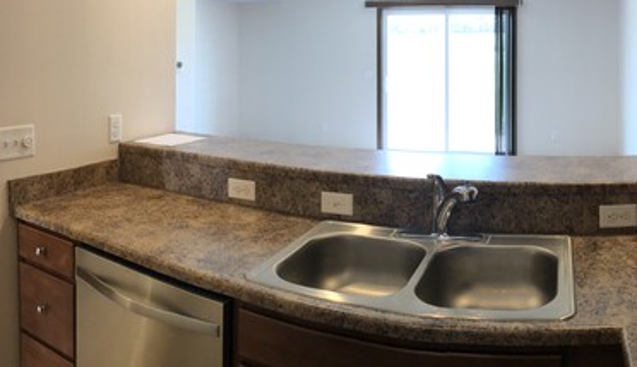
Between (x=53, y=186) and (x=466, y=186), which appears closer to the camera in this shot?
(x=466, y=186)

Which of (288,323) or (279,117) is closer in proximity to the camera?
(288,323)

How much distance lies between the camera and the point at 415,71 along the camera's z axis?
8717 millimetres

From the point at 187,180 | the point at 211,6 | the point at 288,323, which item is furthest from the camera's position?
the point at 211,6

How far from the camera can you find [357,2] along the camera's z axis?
28.4 feet

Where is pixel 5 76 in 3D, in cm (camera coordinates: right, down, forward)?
(-105, -36, 233)

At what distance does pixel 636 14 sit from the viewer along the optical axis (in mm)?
5772

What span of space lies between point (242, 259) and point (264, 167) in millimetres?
537

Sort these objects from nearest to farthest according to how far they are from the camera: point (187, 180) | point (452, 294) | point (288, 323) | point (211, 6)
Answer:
point (288, 323)
point (452, 294)
point (187, 180)
point (211, 6)

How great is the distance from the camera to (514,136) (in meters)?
8.18

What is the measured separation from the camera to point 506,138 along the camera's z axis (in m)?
8.25

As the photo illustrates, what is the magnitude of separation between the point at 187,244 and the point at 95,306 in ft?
1.31

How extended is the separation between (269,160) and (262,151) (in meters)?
0.19

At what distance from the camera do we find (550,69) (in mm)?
7941

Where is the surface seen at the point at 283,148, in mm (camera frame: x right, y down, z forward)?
(-130, -133, 2524)

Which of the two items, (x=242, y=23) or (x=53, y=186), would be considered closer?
(x=53, y=186)

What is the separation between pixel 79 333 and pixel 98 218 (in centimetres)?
36

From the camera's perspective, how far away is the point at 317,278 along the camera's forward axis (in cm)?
186

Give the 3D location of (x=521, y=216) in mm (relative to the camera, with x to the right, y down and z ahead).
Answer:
(575, 95, 1808)

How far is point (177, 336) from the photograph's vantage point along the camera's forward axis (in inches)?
67.4

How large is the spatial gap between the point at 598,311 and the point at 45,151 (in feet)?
6.57

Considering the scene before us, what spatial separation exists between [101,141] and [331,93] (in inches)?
255

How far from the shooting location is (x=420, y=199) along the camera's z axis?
1897mm
